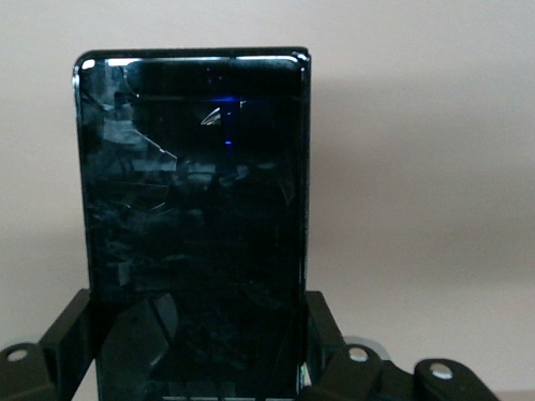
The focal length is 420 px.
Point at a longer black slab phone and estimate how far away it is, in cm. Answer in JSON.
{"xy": [193, 135], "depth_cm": 13.4}
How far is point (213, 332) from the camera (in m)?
0.14
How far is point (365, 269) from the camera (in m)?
0.32
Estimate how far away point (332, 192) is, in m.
0.30
